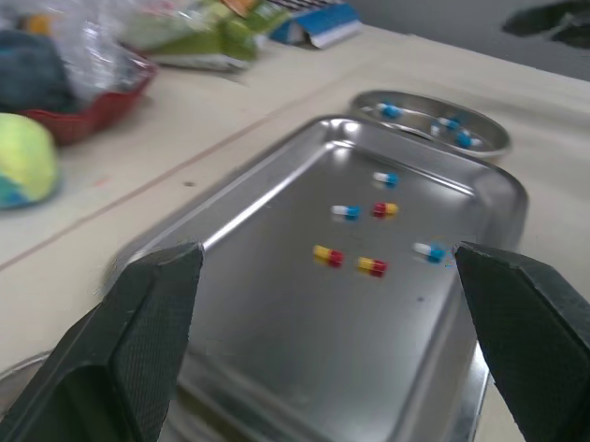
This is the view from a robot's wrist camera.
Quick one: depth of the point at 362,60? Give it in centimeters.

59.6 centimeters

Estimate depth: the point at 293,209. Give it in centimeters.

29.9 centimeters

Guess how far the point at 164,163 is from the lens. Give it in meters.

0.332 meters

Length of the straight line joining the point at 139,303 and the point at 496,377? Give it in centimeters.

7.7 centimeters

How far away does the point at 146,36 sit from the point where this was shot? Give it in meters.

0.438 meters

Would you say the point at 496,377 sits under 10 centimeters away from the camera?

Yes

